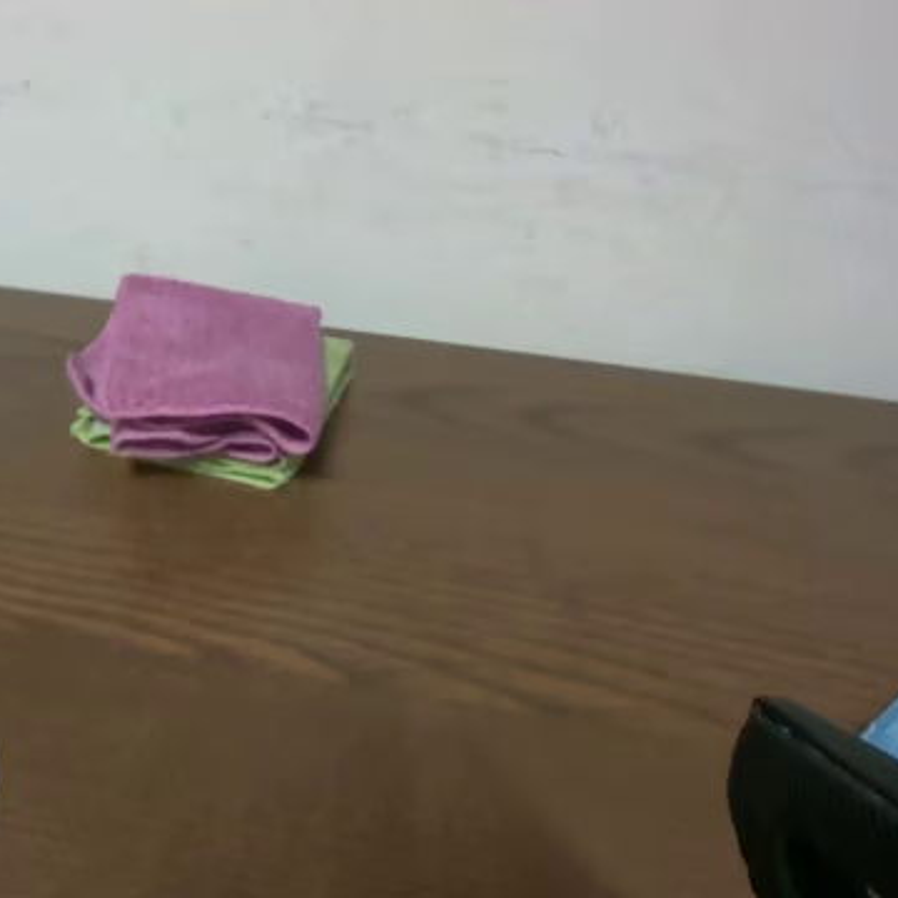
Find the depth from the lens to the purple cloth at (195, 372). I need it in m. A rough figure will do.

0.42

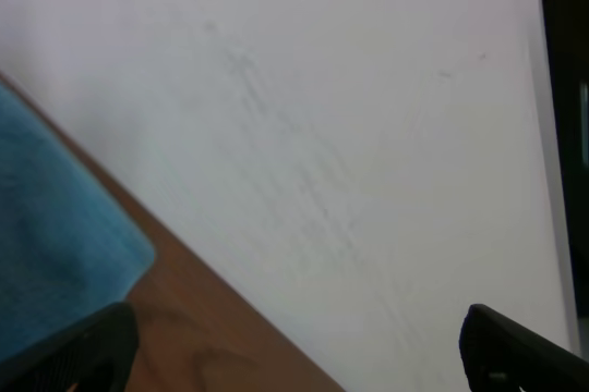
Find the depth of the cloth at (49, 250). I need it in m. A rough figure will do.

0.17

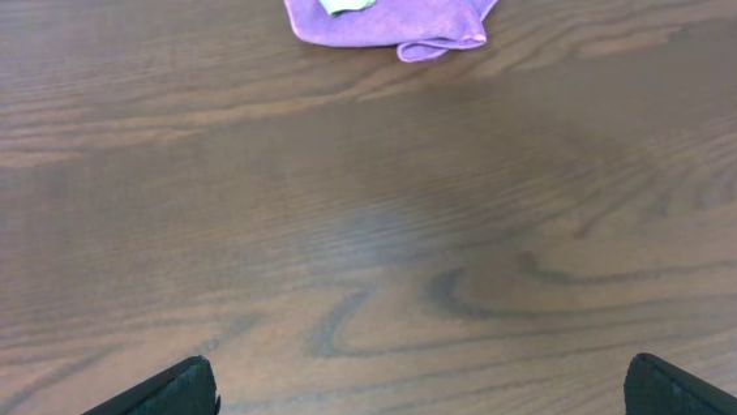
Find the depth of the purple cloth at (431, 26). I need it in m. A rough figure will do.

0.38

